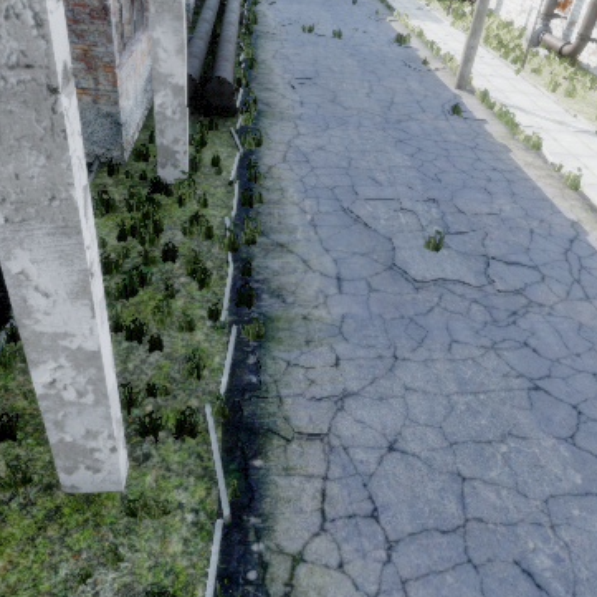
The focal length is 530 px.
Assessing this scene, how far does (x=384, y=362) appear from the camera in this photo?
782cm

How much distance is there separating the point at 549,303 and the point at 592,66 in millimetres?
21123

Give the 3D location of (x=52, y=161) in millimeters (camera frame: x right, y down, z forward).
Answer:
(-1605, -917, 3551)

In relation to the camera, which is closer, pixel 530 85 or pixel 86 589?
pixel 86 589

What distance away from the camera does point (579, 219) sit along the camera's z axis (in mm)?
12023

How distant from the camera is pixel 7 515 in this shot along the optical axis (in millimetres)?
5732

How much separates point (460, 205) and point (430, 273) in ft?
10.3

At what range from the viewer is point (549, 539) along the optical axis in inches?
234

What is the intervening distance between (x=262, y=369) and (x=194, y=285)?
2.16m

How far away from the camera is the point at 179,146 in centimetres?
1079

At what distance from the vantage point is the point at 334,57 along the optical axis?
20.8m

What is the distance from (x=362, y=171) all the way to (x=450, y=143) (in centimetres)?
381

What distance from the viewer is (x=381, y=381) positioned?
7.54 m

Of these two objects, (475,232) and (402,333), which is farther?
(475,232)

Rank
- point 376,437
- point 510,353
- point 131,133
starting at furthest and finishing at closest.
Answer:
1. point 131,133
2. point 510,353
3. point 376,437

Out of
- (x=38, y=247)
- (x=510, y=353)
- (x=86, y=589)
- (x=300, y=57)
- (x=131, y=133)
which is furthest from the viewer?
(x=300, y=57)

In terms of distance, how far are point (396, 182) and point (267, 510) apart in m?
8.71

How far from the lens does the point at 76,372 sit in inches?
190

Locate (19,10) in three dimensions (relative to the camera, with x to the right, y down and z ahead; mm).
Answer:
(-1549, -1616, 2967)

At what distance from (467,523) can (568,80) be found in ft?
70.3

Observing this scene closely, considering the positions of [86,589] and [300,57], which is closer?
[86,589]

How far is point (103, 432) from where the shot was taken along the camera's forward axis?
211 inches

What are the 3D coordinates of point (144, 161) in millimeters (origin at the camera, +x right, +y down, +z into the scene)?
(-3401, -3120, 11941)
